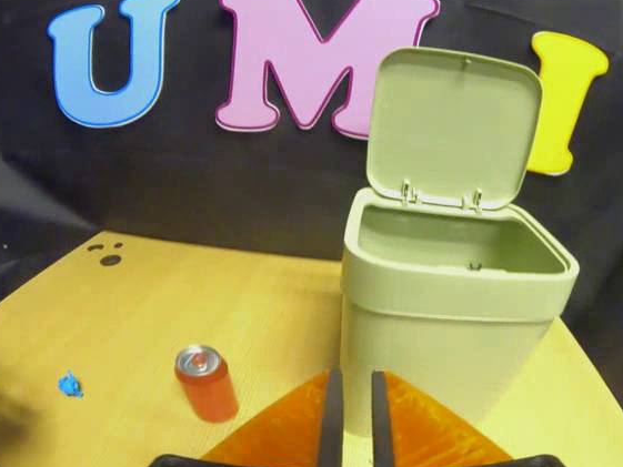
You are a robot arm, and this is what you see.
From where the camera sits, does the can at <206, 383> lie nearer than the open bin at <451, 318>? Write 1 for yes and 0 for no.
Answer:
0
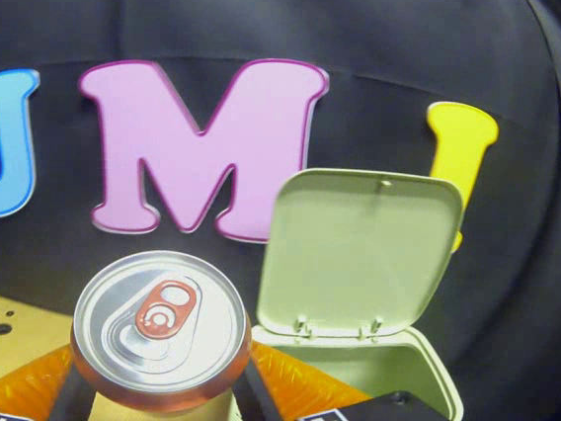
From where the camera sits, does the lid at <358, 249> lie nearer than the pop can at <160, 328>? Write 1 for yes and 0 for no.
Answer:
0
